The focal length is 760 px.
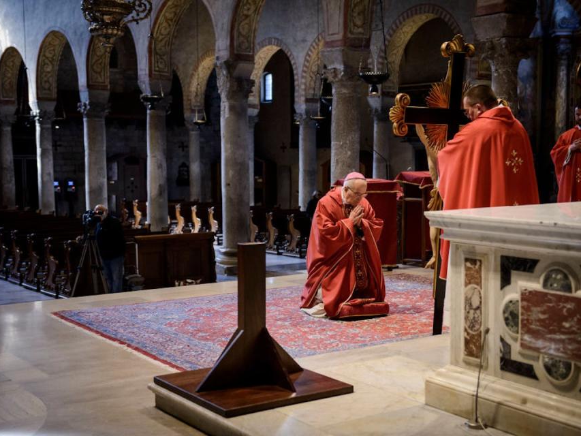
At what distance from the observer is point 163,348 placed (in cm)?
587

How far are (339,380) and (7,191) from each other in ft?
77.1

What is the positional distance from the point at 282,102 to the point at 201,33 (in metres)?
4.07

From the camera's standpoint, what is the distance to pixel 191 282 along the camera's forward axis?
10734 millimetres

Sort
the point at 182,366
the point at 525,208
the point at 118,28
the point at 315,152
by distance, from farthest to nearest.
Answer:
the point at 315,152 → the point at 118,28 → the point at 182,366 → the point at 525,208

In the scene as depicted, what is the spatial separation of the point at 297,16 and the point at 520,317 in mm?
17456

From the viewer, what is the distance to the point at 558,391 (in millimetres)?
3127

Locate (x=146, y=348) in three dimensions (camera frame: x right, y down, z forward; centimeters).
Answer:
(-111, 100, 585)

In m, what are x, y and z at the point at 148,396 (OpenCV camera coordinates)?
(-0.86, 1.08, 4.60)

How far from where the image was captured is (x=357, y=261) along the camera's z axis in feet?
22.9

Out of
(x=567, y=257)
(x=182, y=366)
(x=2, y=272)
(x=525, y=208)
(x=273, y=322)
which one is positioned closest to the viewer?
(x=567, y=257)

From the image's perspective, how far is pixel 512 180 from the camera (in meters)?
4.90

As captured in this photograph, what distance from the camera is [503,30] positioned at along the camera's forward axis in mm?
8531

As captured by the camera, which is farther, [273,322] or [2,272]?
[2,272]

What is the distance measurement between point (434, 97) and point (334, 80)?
20.5 feet

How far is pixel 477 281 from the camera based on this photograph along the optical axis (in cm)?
343

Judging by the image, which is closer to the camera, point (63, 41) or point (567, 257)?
point (567, 257)

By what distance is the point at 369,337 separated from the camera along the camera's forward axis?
616cm

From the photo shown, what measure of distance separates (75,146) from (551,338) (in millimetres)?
25904

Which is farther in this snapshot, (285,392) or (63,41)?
(63,41)

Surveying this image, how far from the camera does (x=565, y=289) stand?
3053 mm

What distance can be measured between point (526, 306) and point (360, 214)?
12.5 ft

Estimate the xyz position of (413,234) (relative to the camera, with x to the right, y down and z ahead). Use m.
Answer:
(1.68, 0.22, 10.35)
